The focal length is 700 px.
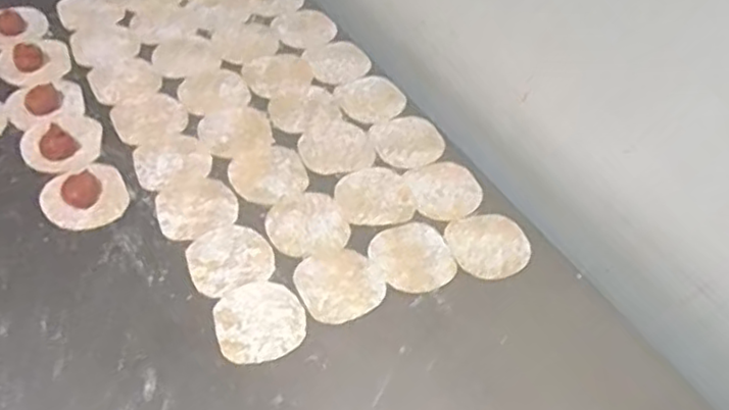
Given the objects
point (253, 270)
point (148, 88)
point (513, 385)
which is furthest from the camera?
point (148, 88)

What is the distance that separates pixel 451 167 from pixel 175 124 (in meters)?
0.31

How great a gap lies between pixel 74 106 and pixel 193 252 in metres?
0.25

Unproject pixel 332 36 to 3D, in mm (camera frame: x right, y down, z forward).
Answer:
(-42, -222, 927)

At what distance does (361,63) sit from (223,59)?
0.564 feet

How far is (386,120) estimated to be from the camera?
2.697 ft

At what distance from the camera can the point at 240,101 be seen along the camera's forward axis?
2.695 feet

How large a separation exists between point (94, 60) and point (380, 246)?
0.43 meters

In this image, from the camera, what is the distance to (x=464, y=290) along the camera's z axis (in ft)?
2.20

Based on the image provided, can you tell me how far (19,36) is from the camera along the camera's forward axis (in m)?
0.86

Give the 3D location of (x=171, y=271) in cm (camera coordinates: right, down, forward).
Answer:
(-18.1, 6.3, 65.9)

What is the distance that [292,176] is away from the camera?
0.75m

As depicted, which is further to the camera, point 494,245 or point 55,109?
point 55,109

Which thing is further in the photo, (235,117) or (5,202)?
(235,117)

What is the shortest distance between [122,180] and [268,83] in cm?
21.4

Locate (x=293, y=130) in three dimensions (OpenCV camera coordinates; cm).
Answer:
(-8.0, -8.5, 79.7)

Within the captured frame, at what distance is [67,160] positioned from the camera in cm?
73.7

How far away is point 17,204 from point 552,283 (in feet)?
1.74

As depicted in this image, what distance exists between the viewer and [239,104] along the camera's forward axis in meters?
0.82

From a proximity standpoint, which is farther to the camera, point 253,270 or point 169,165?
point 169,165

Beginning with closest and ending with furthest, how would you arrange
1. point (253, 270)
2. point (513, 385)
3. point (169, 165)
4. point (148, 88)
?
point (513, 385)
point (253, 270)
point (169, 165)
point (148, 88)

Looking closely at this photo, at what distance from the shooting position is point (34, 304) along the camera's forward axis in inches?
24.44

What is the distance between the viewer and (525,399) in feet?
1.95
